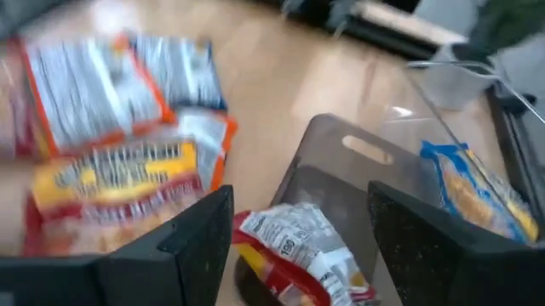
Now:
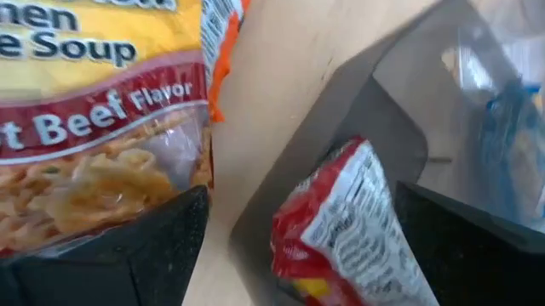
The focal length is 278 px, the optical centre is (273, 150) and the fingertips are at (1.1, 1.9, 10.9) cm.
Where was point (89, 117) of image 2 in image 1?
[152, 202]
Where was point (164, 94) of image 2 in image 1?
[182, 190]
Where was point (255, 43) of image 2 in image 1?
[237, 168]
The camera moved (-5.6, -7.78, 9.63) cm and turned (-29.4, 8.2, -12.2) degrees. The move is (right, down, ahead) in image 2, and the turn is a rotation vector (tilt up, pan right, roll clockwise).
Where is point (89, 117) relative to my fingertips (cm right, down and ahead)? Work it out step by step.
In image 1: (152, 202)
Lens distortion: small
Corrected for the turn = (152, 202) rotated by (29.4, -8.2, 12.2) degrees = (97, 18)
Parallax in y = 18 − 117 = -99 px
Pixels from centre = 18 − 150 = -132 px
Depth = (focal length × move down − pixels from centre × move ahead) ÷ parallax = (278 × (-7.78) − (-132) × 9.63) ÷ (-99) = (-2162.84 − (-1271.16)) ÷ (-99) = -891.68 ÷ (-99) = 9.0 cm
Right of the camera = (x − centre x) × depth ÷ focal length = (89 − 273) × 9.0 ÷ 278 = -6.0 cm
Down from the camera = (y − centre y) × depth ÷ focal length = (117 − 150) × 9.0 ÷ 278 = -1.1 cm
Offset = (right, down, depth) − fingertips = (-6.0, -1.1, 9.0) − (1.1, 1.9, 10.9) = (-7.1, -3.0, -1.9) cm
Between the fingers? no
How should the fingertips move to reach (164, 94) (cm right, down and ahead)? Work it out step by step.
In image 1: (182, 190)
Lens distortion: small
Corrected for the turn = (182, 190) rotated by (29.4, -8.2, 12.2) degrees = (134, 12)
Parallax in y = 12 − 94 = -82 px
Pixels from centre = 12 − 150 = -138 px
Depth = (focal length × move down − pixels from centre × move ahead) ÷ parallax = (278 × (-7.78) − (-138) × 9.63) ÷ (-82) = (-2162.84 − (-1328.94)) ÷ (-82) = -833.9 ÷ (-82) = 10.2 cm
Right of the camera = (x − centre x) × depth ÷ focal length = (164 − 273) × 10.2 ÷ 278 = -4.0 cm
Down from the camera = (y − centre y) × depth ÷ focal length = (94 − 150) × 10.2 ÷ 278 = -2.1 cm
Offset = (right, down, depth) − fingertips = (-4.0, -2.1, 10.2) − (1.1, 1.9, 10.9) = (-5.1, -4.0, -0.7) cm
Between the fingers? no
